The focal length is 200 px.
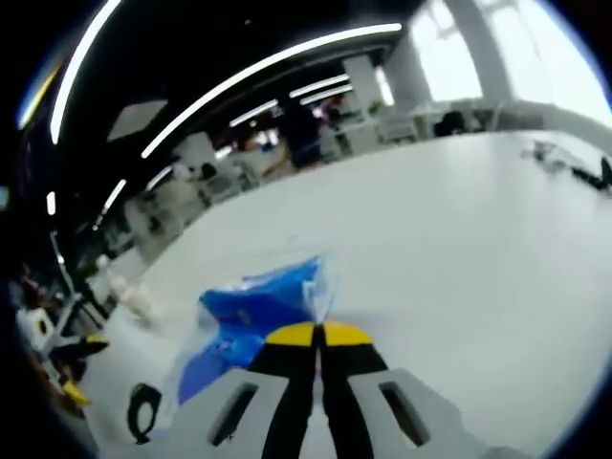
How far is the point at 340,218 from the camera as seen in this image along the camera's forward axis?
1.312ft

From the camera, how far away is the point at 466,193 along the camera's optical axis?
1.010ft

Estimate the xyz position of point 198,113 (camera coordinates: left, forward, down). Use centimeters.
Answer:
(271.1, 355.9, -279.3)

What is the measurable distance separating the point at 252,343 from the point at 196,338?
0.151 metres

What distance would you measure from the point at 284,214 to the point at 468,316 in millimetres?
465

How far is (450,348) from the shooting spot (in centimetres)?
12.6

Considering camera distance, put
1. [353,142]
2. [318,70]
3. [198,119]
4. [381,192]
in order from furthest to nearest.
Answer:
1. [318,70]
2. [198,119]
3. [353,142]
4. [381,192]

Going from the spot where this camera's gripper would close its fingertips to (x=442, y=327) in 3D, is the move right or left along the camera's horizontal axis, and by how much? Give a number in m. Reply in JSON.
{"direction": "right", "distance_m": 0.107}

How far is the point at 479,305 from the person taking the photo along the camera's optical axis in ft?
0.471

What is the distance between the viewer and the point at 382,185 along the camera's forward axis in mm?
467

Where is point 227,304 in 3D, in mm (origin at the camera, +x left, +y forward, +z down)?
(79, 164, 64)

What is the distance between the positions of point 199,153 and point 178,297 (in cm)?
460.1

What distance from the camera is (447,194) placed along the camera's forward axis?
0.331 metres

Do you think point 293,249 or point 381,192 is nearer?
point 293,249

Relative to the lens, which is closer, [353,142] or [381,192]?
[381,192]

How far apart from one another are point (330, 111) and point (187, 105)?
11.689ft

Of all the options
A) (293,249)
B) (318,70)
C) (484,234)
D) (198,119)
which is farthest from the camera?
(318,70)

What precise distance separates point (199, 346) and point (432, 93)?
14.995ft

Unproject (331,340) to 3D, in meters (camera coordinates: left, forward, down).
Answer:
(-0.008, 0.086, 0.051)

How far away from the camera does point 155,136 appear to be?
9.529 feet

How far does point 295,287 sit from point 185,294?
1.176ft

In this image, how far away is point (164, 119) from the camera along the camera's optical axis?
263.7 centimetres

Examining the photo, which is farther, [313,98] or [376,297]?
[313,98]

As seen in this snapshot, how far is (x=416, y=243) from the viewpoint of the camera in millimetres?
259

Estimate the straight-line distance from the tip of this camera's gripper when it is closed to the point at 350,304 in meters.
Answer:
0.098

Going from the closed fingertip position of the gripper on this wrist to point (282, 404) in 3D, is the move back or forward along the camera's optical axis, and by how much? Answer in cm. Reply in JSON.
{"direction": "back", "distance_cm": 8.3}

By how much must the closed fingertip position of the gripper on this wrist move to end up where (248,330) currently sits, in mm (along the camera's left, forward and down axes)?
(71, 33, 31)
